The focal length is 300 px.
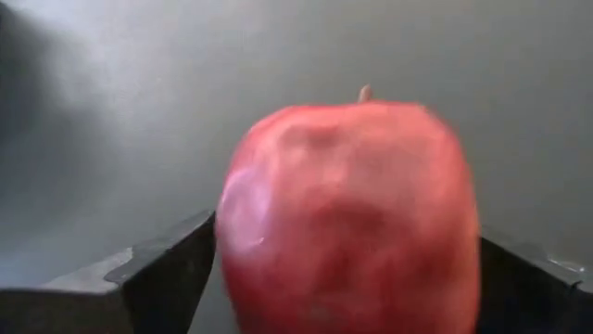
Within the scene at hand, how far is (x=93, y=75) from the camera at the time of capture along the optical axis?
0.166 m

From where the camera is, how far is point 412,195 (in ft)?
0.234

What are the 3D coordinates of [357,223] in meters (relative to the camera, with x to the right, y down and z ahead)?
(0.013, 0.012, 0.070)

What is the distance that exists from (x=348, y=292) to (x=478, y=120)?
8.8cm

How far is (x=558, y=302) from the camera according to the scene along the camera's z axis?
6.0 cm

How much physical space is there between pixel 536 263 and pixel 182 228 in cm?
8.9

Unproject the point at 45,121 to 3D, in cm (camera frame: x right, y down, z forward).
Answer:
(-13.7, -2.6, 16.0)

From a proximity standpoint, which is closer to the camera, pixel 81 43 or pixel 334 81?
pixel 334 81

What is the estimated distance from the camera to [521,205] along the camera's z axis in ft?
0.330

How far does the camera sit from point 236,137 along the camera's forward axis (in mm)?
131

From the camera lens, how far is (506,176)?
0.105 m

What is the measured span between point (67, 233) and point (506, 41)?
20.7 centimetres

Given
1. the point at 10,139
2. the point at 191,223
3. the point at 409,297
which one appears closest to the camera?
the point at 409,297

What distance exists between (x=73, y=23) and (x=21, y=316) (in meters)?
0.216

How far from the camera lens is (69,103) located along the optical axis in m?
0.162

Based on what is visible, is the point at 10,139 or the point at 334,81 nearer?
the point at 334,81

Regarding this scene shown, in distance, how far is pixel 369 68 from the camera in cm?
13.3

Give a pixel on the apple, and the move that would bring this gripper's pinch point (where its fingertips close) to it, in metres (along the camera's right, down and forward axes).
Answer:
(350, 218), offset (0.002, -0.008, -0.039)
